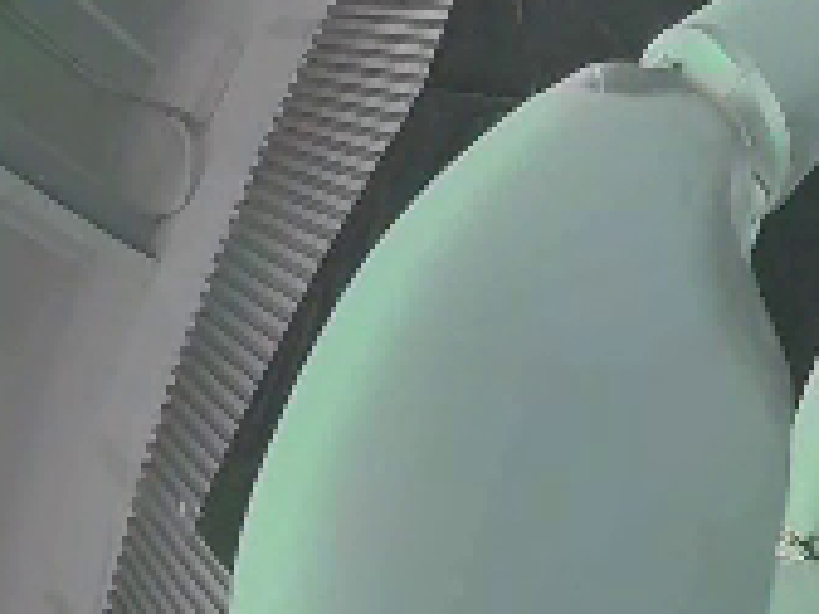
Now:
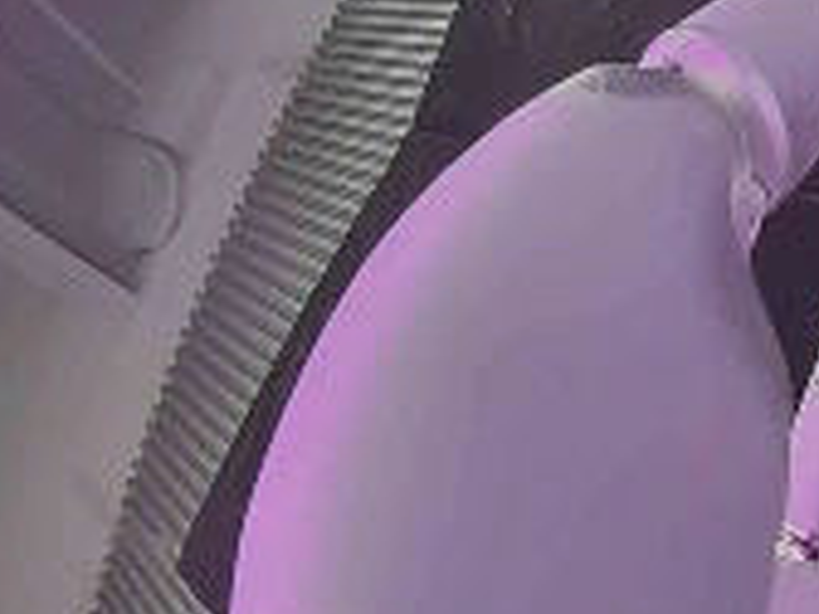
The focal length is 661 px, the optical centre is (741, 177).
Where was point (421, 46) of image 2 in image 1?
[433, 3]
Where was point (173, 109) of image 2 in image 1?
[187, 77]
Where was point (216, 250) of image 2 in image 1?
[233, 214]
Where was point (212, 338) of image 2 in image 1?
[229, 300]
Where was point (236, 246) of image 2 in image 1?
[252, 208]
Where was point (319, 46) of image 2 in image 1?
[332, 7]
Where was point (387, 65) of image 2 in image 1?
[399, 24]
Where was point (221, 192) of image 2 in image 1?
[237, 156]
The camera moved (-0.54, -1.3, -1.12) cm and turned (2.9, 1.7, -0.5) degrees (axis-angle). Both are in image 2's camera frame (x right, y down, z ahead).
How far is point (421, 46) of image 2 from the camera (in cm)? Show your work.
Same point in image 1: (433, 3)
Lens distortion: too large to triangulate
Depth by eye ≈ 116.2 cm
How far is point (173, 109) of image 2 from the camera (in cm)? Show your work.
Same point in image 1: (187, 77)
Lens distortion: too large to triangulate
Depth by eye ≈ 119.5 cm
